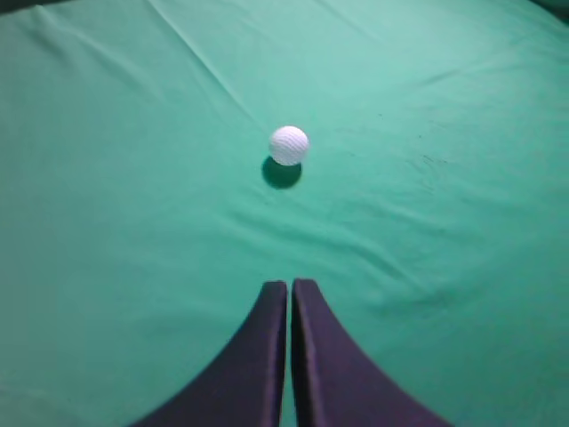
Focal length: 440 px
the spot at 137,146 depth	44.0 cm.
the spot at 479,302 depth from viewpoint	38.8 cm.
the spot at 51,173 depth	40.9 cm.
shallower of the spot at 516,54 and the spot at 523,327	The spot at 523,327.
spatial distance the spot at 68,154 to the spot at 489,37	58.4 cm.
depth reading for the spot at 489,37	64.3 cm.
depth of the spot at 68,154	42.4 cm.
